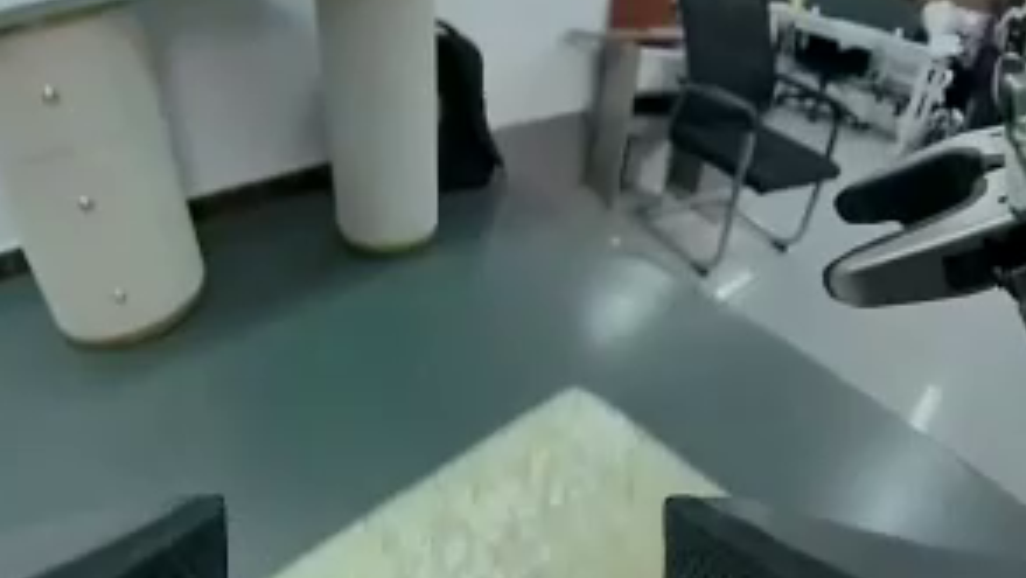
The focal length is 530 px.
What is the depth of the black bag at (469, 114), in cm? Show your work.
Physical size ≈ 48.6 cm
Endpoints: (467, 39), (471, 186)
Apparent size = sqrt((471 - 467)^2 + (186 - 39)^2) = 147 px
Depth = focal length * physical size / apparent size = 530 * 48.6 / 147 = 175.2 cm
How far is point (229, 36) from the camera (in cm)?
137.6
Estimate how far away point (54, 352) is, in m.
1.08
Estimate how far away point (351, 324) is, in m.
1.22
